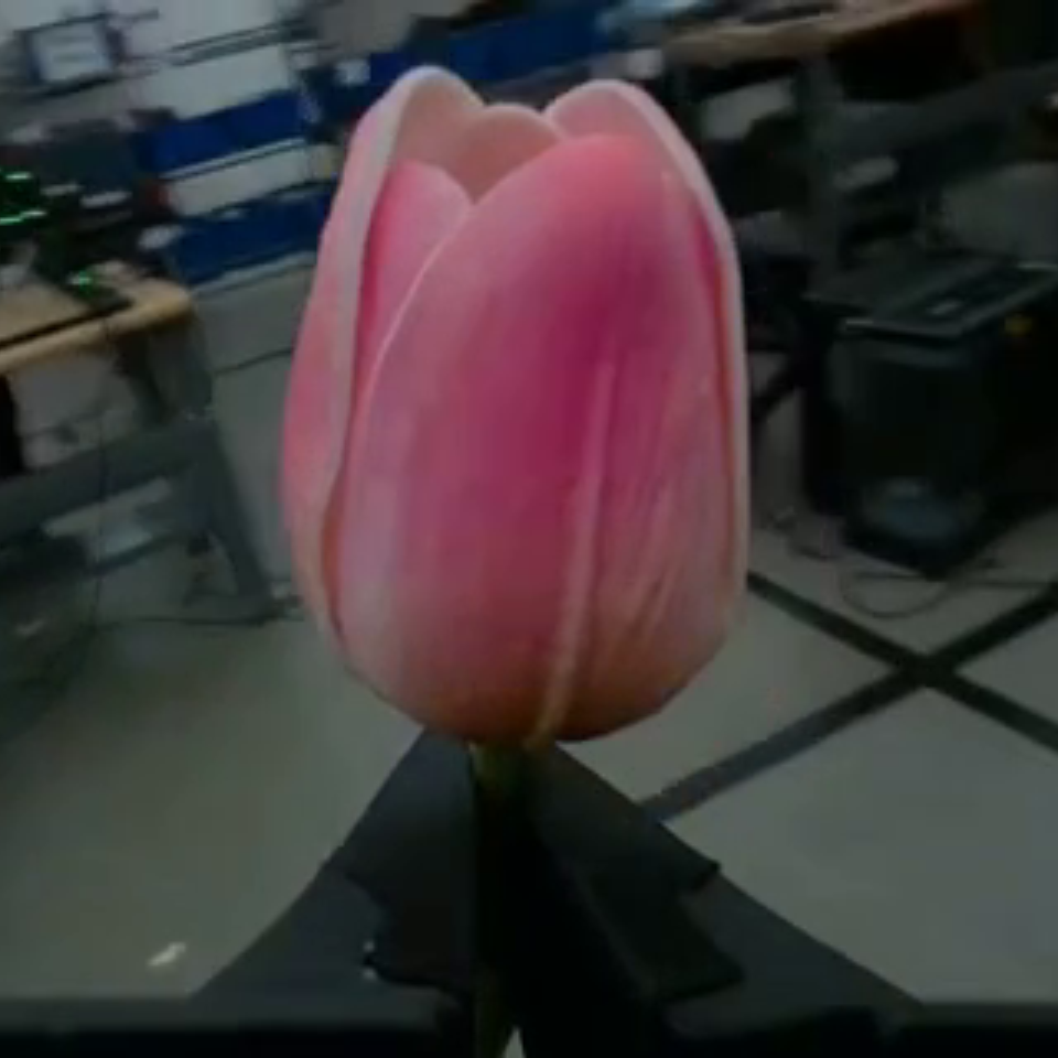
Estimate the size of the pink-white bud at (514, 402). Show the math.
Physical span: about 5.4 cm
Edges: (514, 104), (514, 755)
Span in the image = 755 - 104 = 651 px
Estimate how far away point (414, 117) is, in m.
0.086
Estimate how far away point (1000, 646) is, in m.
2.068
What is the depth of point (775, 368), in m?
2.791
